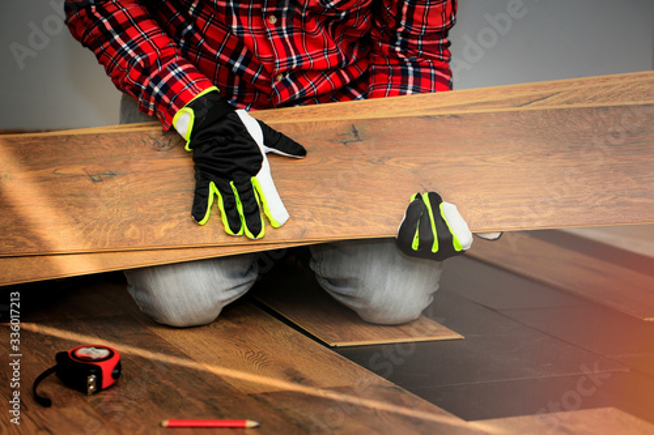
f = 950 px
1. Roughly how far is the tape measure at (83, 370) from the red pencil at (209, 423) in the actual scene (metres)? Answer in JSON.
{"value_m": 0.19}
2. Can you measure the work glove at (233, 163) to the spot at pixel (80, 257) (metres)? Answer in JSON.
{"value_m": 0.27}
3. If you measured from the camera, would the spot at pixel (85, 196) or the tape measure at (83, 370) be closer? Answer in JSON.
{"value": "tape measure at (83, 370)"}
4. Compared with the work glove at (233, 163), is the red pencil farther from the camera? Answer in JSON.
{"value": false}
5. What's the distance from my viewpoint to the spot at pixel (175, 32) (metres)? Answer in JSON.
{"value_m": 1.50}
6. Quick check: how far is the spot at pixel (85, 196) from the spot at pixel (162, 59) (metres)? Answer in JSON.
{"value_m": 0.24}
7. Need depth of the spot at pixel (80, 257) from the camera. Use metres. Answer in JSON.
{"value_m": 1.41}
